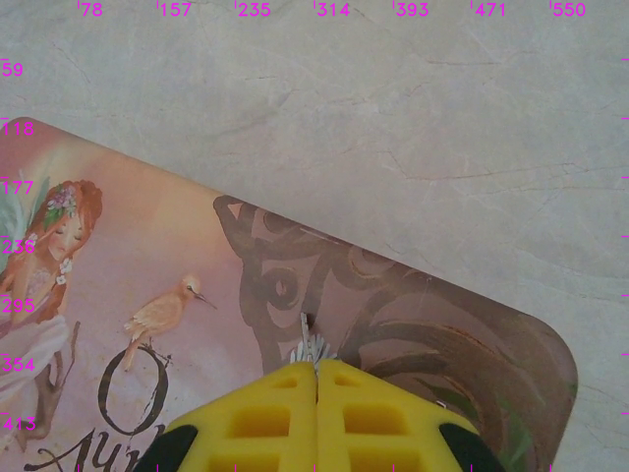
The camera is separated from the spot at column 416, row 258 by 188 mm.
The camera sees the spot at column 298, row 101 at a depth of 235 mm.
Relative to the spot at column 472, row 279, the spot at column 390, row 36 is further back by 47 mm.
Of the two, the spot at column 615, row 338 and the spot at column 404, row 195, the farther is the spot at column 404, row 195.
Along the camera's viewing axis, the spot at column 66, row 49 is 324 mm out.
